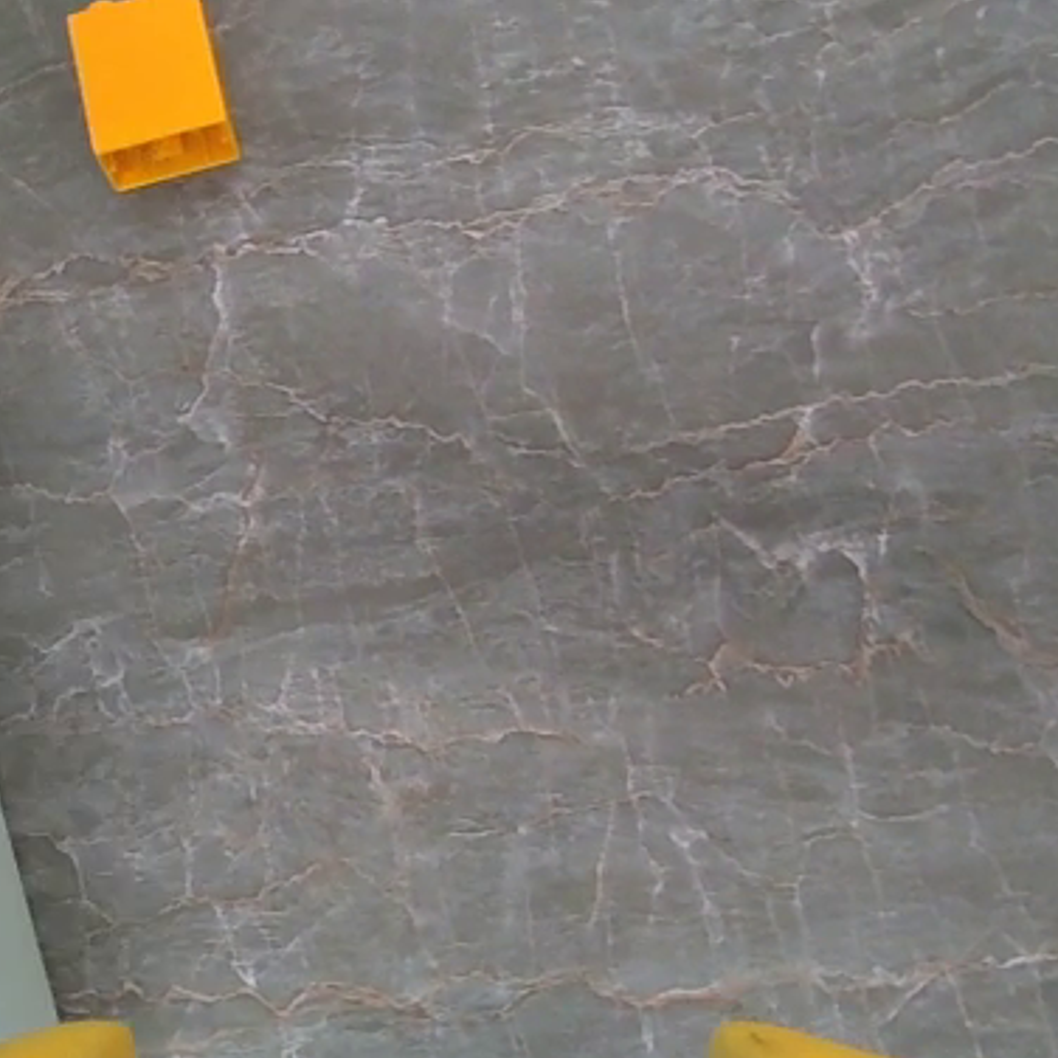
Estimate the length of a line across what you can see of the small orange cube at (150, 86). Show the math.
Real span ≈ 3.2 cm
Edge pixels: (82, 103), (216, 71)
Span in pixels = √((216 - 82)² + (103 - 71)²) = 138 px
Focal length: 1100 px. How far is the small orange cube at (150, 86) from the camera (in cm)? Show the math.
Distance = focal length × real span / span in pixels = 1100 × 3.2 / 138 = 25.5 cm
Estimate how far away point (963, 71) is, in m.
0.254
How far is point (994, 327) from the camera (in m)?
0.243
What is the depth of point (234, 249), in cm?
26.0
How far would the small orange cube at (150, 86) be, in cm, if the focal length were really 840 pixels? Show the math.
Distance = focal length × real span / span in pixels = 840 × 3.2 / 138 = 19.5 cm
